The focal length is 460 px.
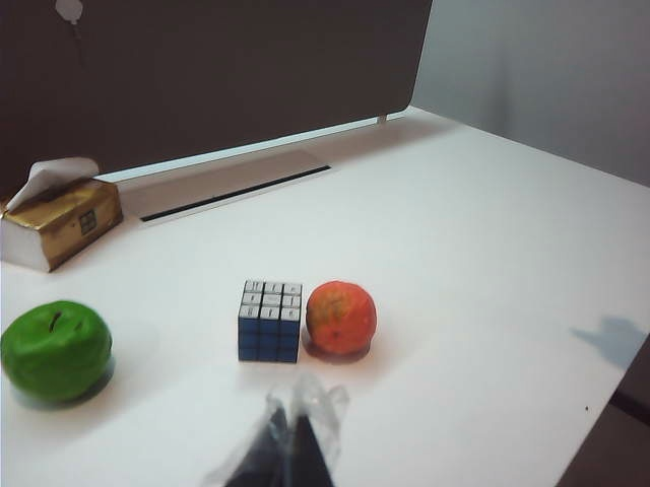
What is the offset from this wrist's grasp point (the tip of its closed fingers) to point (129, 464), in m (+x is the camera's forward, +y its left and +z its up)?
(0.258, 0.146, -0.129)

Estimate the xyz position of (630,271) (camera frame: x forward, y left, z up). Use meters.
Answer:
(0.672, -0.430, -0.039)

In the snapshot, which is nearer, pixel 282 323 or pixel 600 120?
pixel 282 323

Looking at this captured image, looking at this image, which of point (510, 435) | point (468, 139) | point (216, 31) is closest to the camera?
point (510, 435)

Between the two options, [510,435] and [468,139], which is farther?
[468,139]

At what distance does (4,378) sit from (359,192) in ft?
1.822

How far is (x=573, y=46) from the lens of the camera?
1150 millimetres

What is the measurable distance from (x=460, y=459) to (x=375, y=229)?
1.211ft

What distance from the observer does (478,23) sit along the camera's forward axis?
1.289 meters

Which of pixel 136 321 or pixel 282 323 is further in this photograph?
pixel 136 321

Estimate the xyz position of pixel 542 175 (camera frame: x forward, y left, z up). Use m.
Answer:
(0.959, -0.433, 0.145)

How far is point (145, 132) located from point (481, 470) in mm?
640

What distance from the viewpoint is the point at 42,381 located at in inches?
14.03

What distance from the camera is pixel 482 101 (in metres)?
1.362

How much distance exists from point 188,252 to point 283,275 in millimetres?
129

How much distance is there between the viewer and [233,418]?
395mm

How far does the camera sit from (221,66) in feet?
2.460

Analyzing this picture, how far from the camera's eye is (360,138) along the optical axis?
3.371 ft

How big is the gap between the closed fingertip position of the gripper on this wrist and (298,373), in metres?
0.360

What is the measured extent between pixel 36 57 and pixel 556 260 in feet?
2.432

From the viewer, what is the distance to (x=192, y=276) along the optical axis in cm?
55.2

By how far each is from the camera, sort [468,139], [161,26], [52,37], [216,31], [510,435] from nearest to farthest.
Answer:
1. [510,435]
2. [52,37]
3. [161,26]
4. [216,31]
5. [468,139]

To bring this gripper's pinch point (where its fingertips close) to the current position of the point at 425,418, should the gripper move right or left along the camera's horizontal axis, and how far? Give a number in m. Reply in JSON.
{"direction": "right", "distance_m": 0.092}

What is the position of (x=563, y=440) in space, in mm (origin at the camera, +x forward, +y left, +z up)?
(413, -205, -175)

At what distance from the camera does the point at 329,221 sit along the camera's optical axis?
0.699 meters

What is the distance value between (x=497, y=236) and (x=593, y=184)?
37.7cm

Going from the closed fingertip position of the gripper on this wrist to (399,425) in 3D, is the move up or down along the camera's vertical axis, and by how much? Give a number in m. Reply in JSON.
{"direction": "down", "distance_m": 0.122}
